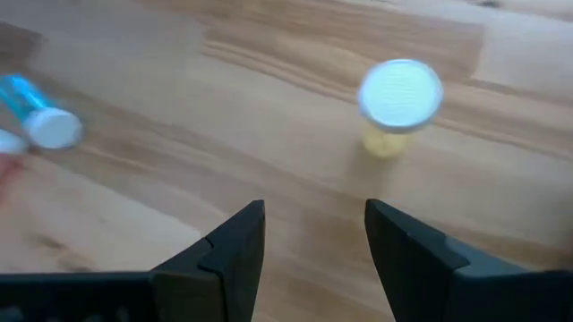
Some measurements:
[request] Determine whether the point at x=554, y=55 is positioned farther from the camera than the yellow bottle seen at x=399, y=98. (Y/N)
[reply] Y
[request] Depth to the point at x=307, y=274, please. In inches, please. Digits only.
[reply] 6.1
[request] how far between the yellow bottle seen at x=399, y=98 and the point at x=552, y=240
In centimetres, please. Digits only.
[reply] 11.2
